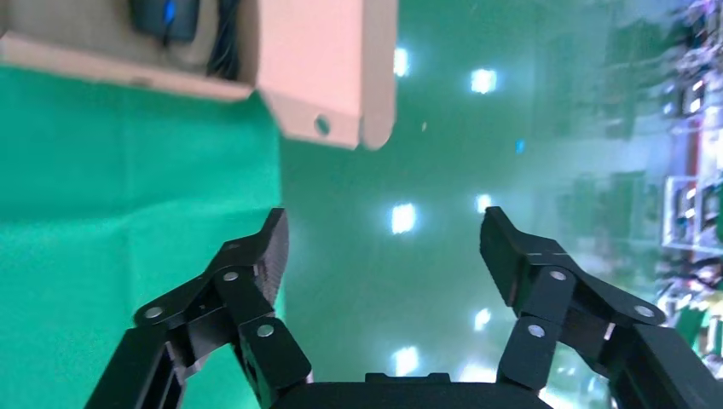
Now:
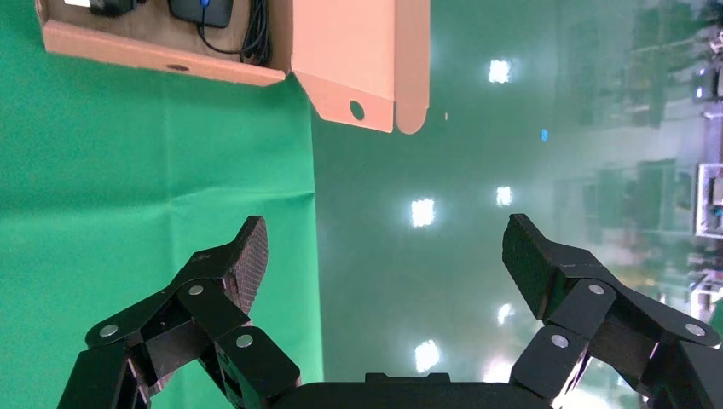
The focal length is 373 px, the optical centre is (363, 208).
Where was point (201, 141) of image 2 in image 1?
[165, 154]
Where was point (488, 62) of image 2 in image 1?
[468, 74]
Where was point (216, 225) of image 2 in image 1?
[179, 238]
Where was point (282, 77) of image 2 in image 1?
[249, 92]
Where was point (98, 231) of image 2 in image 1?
[55, 244]
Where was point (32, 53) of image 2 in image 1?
out of view
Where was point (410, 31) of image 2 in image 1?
[385, 44]
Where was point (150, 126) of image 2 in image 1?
[112, 140]
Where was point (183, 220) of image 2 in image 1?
[146, 233]
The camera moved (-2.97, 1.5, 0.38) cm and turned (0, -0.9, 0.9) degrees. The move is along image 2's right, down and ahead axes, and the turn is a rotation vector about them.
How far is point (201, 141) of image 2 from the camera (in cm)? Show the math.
Match in image 1: (165, 154)
Lens distortion: small
With the camera's turn undone = (165, 154) rotated by (0, 0.9, -0.9) degrees = (172, 157)
Shift in x = 172 − 201 = -29 px
Pixels from centre = 172 − 363 = -191 px
Depth = (focal length × move right − pixels from centre × move ahead) / shift = (373 × (-2.97) − (-191) × 0.38) / (-29) = (-1107.81 − (-72.58)) / (-29) = -1035.23 / (-29) = 35.7 cm
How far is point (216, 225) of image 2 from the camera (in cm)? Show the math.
Match in image 1: (179, 238)
Lens distortion: small
With the camera's turn undone = (179, 238) rotated by (0, 0.9, -0.9) degrees = (187, 241)
Shift in x = 187 − 216 = -29 px
Pixels from centre = 187 − 363 = -176 px
Depth = (focal length × move right − pixels from centre × move ahead) / shift = (373 × (-2.97) − (-176) × 0.38) / (-29) = (-1107.81 − (-66.88)) / (-29) = -1040.93 / (-29) = 35.9 cm
